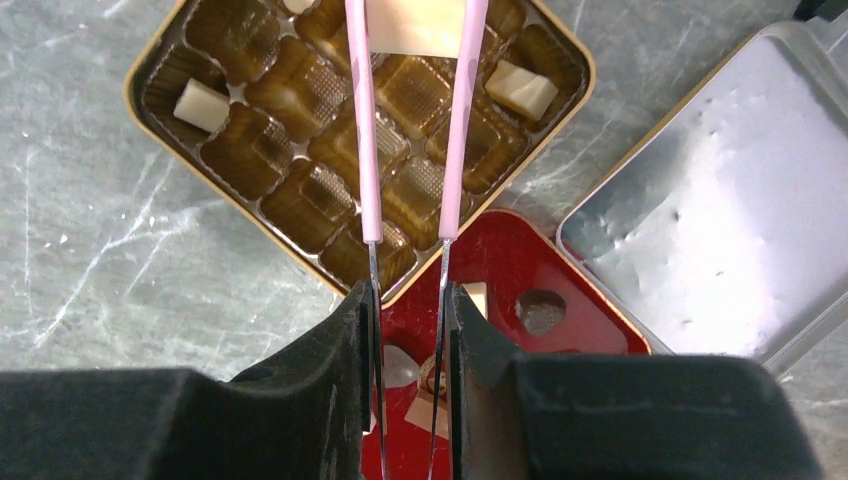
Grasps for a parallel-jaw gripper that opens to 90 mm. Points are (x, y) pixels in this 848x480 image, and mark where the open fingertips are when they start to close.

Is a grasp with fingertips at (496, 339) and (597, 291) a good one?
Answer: No

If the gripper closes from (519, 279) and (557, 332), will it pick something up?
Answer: Yes

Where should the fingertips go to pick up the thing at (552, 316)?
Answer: [[519, 280], [558, 330]]

